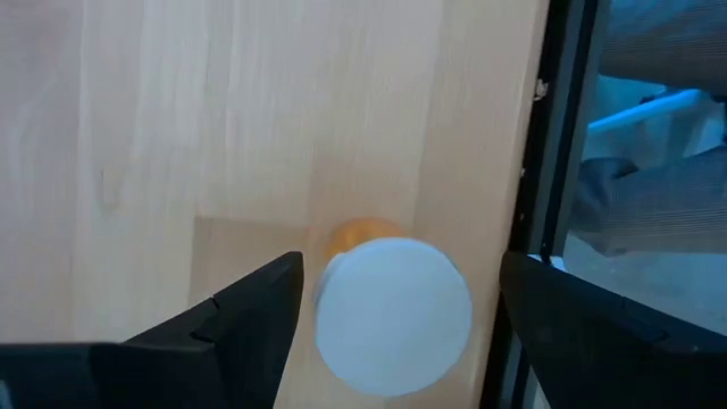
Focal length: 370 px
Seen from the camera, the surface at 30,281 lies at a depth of 14.8 cm.
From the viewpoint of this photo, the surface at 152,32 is 14.3 cm away.
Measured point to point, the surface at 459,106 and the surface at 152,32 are 12.9 cm apart.
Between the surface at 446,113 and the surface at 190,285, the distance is 13.3 cm.
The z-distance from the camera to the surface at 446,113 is 16.1 cm.
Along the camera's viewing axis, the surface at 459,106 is 16.1 cm out.
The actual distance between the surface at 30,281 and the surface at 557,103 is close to 23.8 cm.
